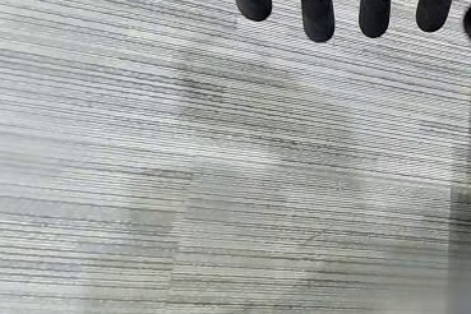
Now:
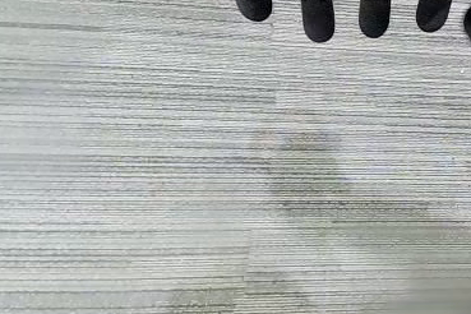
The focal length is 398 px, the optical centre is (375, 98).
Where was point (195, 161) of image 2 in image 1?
[142, 77]
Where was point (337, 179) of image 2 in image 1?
[293, 118]
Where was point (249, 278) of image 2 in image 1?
[190, 204]
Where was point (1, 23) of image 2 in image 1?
out of view
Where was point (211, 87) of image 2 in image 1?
out of view
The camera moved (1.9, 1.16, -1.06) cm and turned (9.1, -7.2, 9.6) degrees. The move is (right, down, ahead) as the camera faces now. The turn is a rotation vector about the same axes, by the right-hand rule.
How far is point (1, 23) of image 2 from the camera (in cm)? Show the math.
Same point in image 1: out of view, so can't triangulate
Depth ~ 51.2 cm
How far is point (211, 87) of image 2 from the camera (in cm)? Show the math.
Same point in image 1: out of view, so can't triangulate
Depth ~ 50.7 cm
